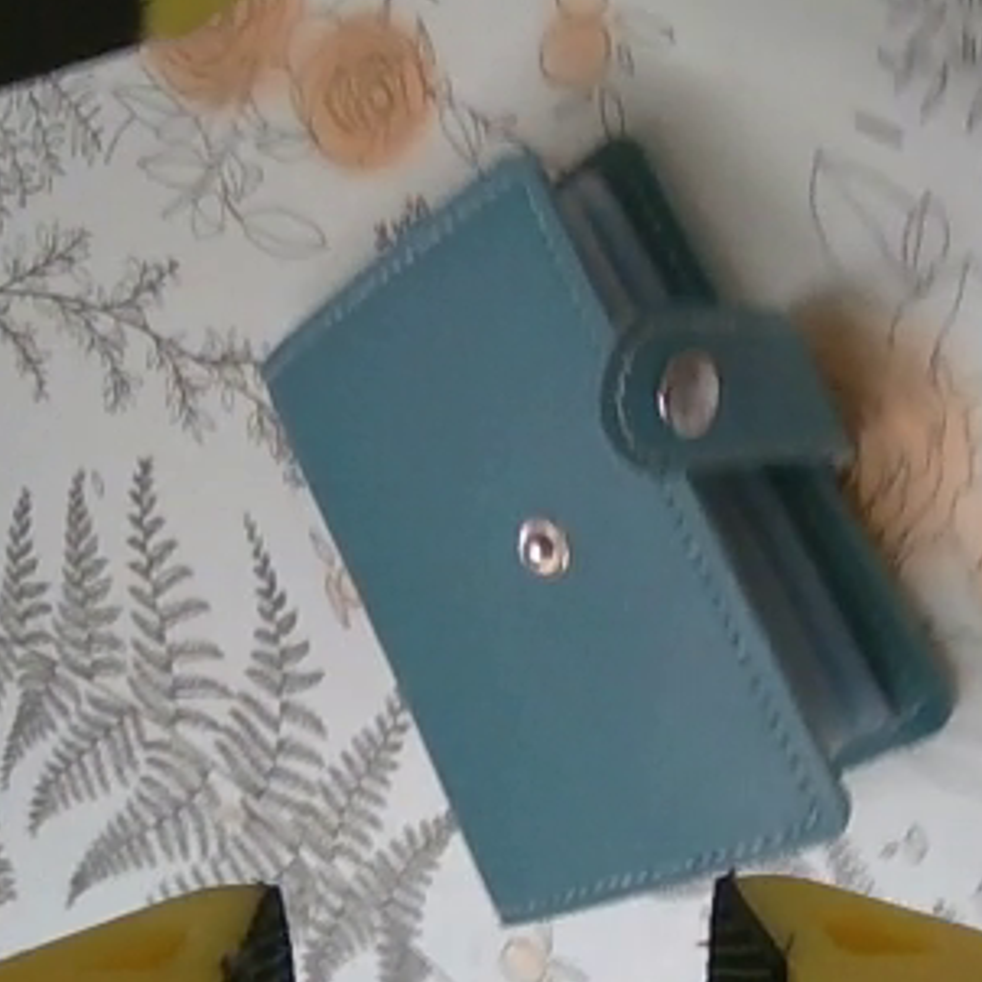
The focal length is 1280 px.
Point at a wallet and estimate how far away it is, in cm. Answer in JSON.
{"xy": [567, 456], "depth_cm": 18.3}
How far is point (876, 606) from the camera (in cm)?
18.2
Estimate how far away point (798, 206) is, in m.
0.19
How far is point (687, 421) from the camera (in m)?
0.16
